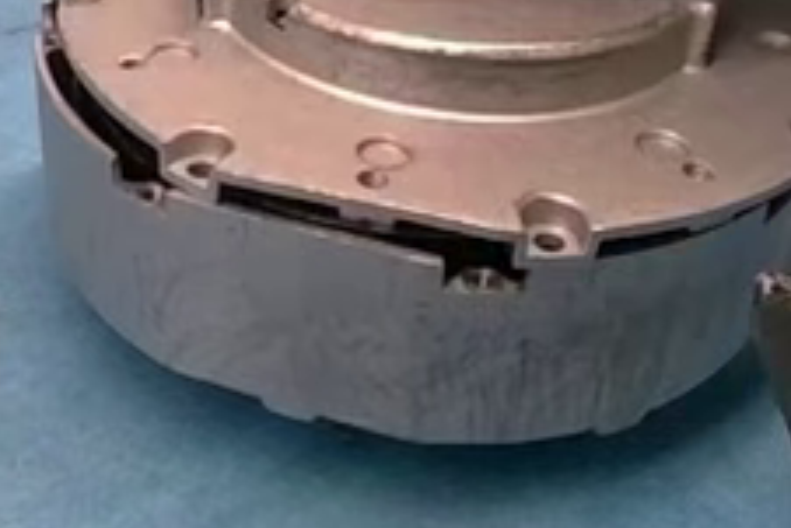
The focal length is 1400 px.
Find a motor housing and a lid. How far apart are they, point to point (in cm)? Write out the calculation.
Motor housing: at (414, 302), depth: about 12.8 cm
Lid: at (467, 57), depth: about 13.7 cm
Difference across the image: about 2.4 cm
Depth difference = 13.7 - 12.8 = 0.9 cm
Distance = sqrt(difference across the image^2 + depth difference^2) = sqrt(2.4^2 + 0.9^2) = 2.6 cm
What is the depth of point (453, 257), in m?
0.128
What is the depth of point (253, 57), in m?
0.148
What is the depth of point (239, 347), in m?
0.139
